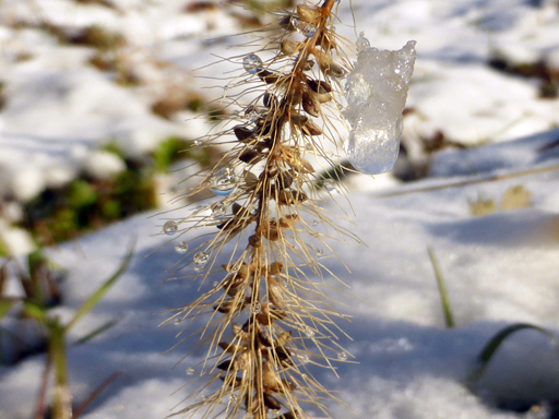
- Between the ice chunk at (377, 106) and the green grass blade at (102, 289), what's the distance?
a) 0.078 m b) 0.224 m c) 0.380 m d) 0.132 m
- a)
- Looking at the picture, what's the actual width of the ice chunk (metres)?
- 0.008 m
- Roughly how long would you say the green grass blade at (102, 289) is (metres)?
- 0.024 m
